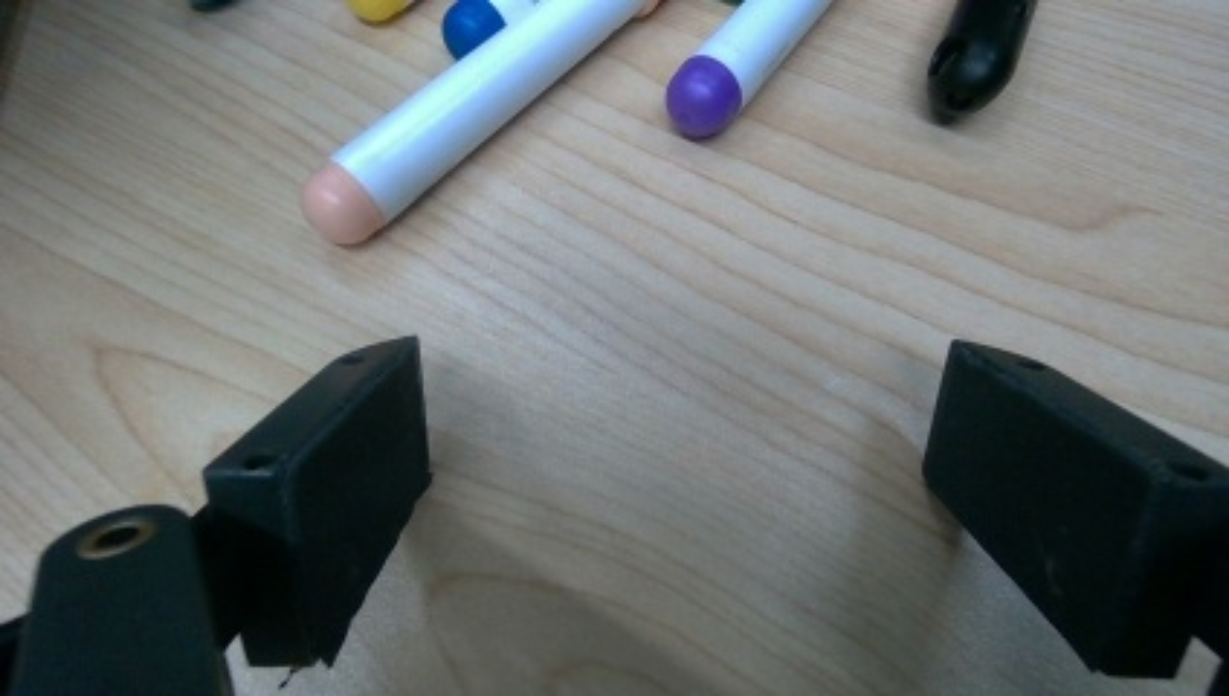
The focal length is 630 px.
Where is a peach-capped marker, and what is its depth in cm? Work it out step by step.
Position in the image: (398, 158)
Edges: (450, 68), (496, 127)
Apparent span = sqrt((496 - 450)^2 + (127 - 68)^2) = 75 px
Physical span ≈ 1.4 cm
Distance from the camera = focal length * physical span / apparent span = 630 * 1.4 / 75 = 11.8 cm
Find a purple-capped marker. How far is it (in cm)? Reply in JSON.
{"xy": [720, 79], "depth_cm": 12.4}
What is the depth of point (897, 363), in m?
0.110
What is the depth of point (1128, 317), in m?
0.114
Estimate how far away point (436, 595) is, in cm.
9.4
